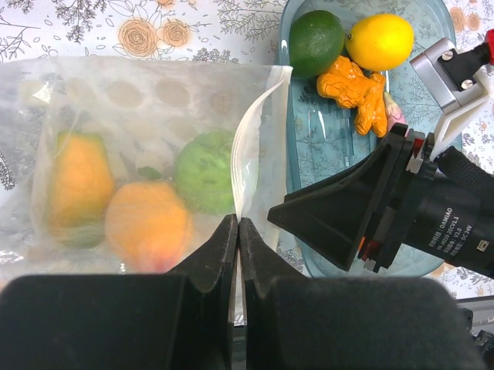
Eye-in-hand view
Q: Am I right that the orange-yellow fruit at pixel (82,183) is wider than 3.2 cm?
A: Yes.
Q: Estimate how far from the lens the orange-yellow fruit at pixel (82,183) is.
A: From the viewpoint of this photo, the orange-yellow fruit at pixel (82,183) is 28.4 cm away.
